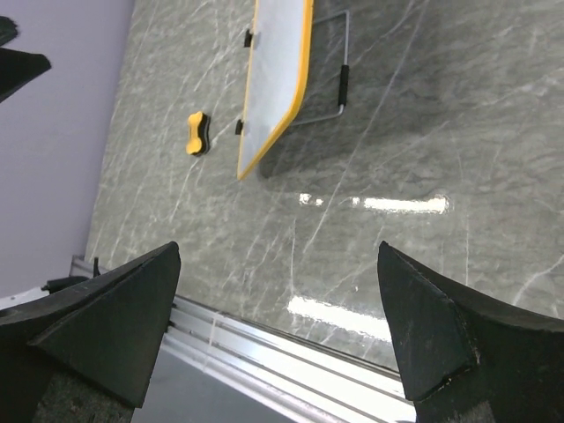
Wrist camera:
**How long would a straight line from pixel (204, 347) to pixel (218, 125) be in inches?**
14.0 inches

**How long would a straight line from pixel (413, 174) to pixel (276, 49) be in inches?**
7.6 inches

**How long would a straight line from pixel (268, 399) to pixel (48, 213) be in inches?**
25.9 inches

**Range to pixel (413, 174) in inches?**
14.8 inches

